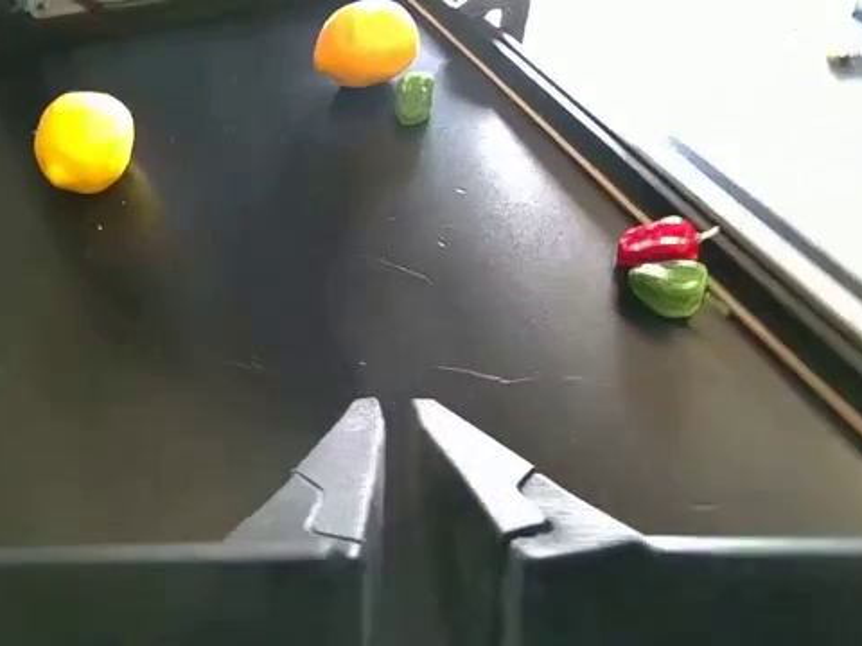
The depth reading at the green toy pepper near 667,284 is 295 mm.
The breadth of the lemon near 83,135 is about 53 mm.
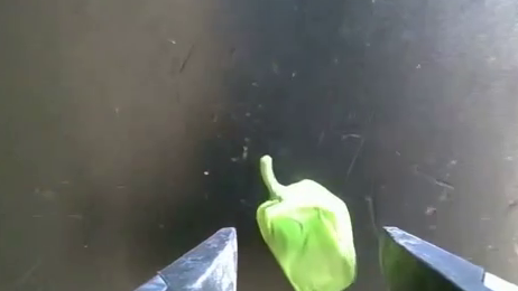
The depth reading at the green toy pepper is 111 mm.
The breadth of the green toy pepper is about 28 mm.
